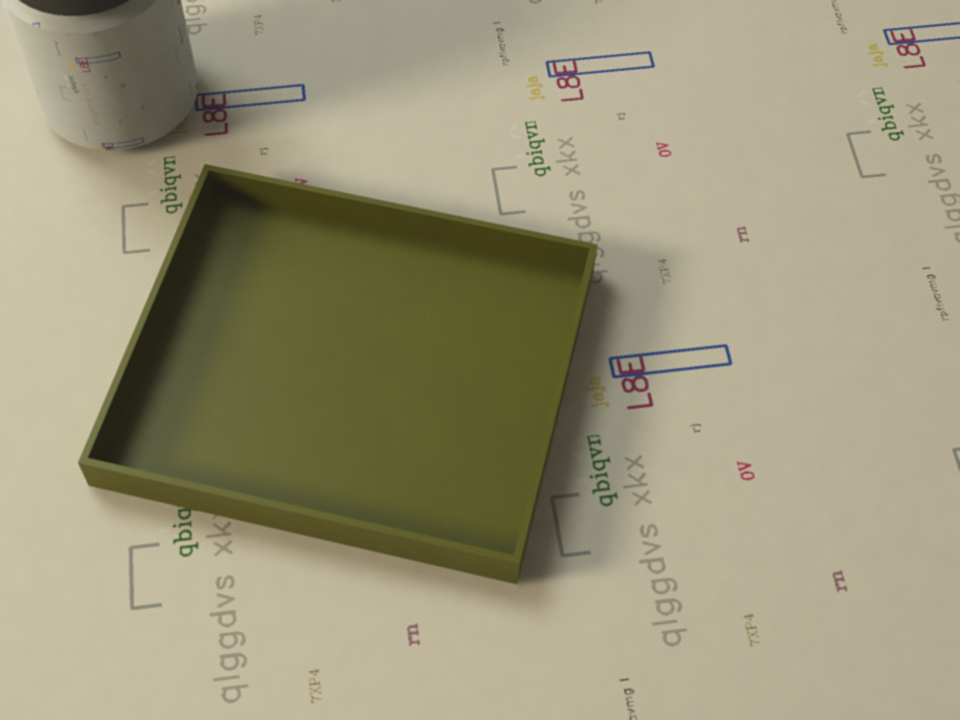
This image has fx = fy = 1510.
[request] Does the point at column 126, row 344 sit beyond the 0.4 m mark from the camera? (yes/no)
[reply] yes
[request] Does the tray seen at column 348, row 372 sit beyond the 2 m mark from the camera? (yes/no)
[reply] no
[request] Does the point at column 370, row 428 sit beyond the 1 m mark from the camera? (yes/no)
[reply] no
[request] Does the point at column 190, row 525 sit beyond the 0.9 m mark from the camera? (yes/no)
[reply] no
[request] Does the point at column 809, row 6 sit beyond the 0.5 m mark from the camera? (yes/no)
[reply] yes
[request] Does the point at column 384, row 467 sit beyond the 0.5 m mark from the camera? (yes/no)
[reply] yes
